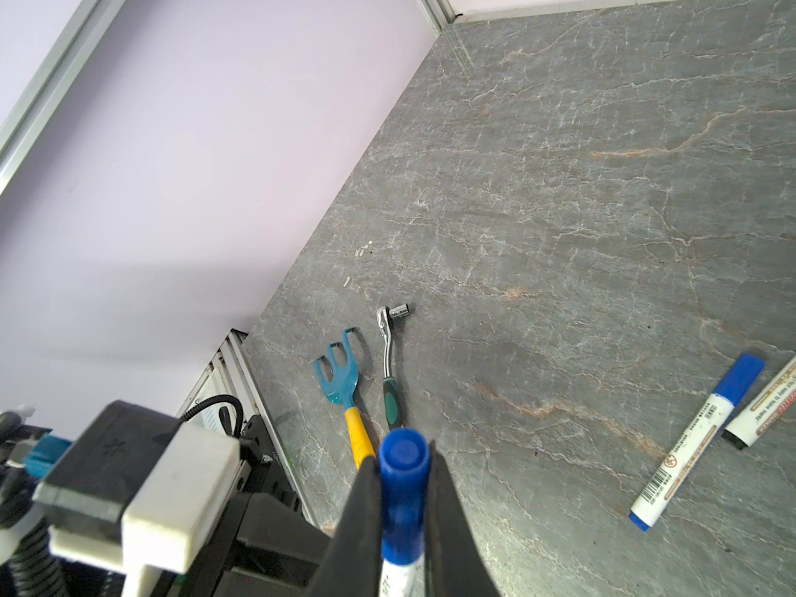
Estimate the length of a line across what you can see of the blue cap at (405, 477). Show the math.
Actual size ≈ 3.6 cm
Endpoints: (404, 428), (408, 563)
Apparent size = sqrt((408 - 404)^2 + (563 - 428)^2) = 135 px
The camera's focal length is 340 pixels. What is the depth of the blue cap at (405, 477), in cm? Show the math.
Depth = focal length * actual size / apparent size = 340 * 3.6 / 135 = 9.1 cm
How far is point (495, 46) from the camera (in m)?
0.544
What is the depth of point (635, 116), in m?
0.364
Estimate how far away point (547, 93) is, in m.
0.446
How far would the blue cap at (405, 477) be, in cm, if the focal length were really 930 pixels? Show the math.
Depth = focal length * actual size / apparent size = 930 * 3.6 / 135 = 24.8 cm
